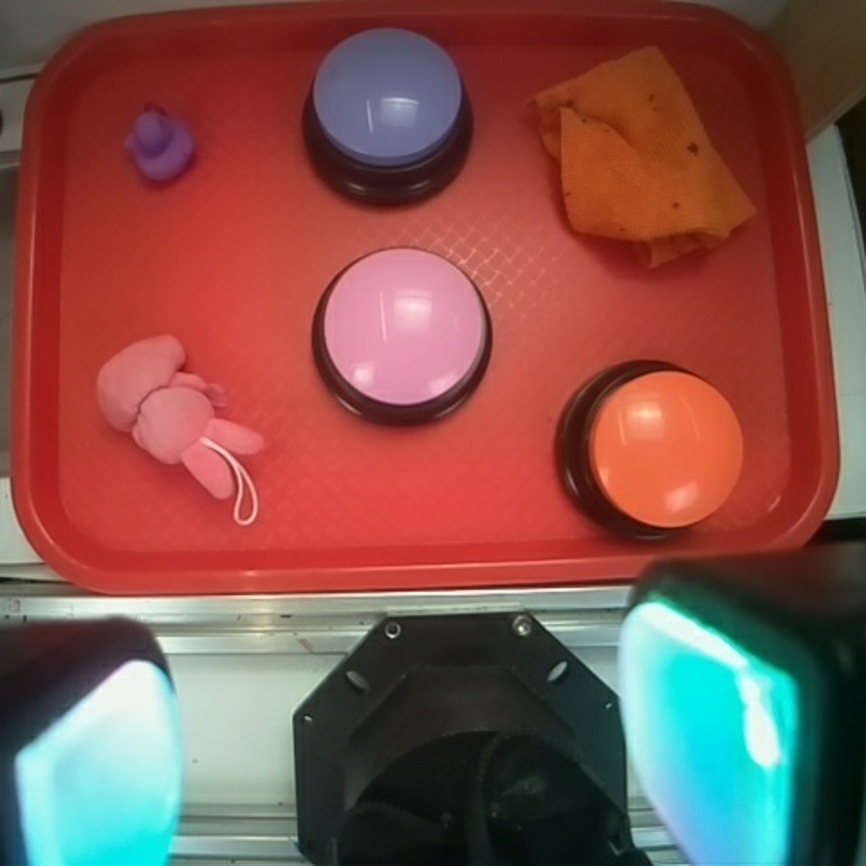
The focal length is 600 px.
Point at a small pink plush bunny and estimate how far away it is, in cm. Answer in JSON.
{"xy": [170, 414], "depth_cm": 25.5}
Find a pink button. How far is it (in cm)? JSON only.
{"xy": [401, 327], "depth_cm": 26.3}
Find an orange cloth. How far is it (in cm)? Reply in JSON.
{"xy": [643, 161], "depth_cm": 27.6}
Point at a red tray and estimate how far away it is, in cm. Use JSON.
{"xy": [74, 269], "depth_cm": 29.4}
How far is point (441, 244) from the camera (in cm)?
29.8
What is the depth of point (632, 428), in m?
0.269
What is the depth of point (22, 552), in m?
0.287
